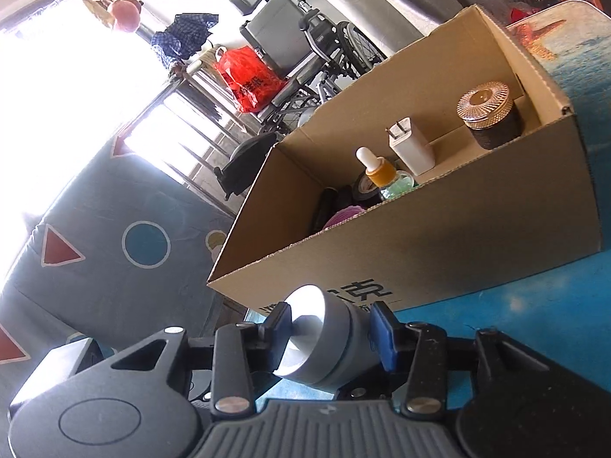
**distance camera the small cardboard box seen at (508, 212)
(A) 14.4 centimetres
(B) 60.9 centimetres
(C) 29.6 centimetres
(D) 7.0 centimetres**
A

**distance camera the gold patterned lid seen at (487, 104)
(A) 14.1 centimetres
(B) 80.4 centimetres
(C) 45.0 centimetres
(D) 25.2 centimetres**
D

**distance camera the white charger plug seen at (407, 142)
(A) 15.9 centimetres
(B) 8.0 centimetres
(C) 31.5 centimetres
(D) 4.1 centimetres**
C

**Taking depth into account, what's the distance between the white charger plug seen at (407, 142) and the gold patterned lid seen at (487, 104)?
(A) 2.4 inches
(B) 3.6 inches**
B

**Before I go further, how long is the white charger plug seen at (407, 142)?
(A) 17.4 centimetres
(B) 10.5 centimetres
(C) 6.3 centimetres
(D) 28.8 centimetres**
C

